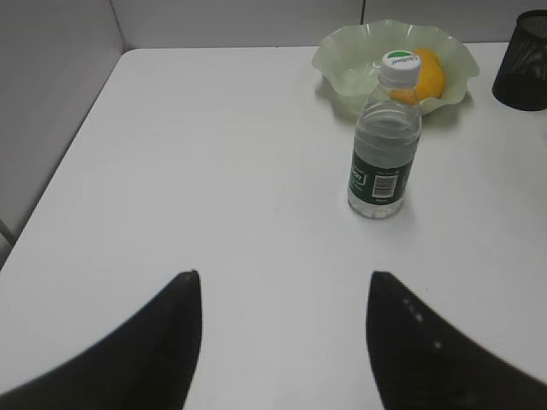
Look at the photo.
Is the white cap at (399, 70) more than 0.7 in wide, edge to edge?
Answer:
Yes.
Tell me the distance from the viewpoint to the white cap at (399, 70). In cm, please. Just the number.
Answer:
34
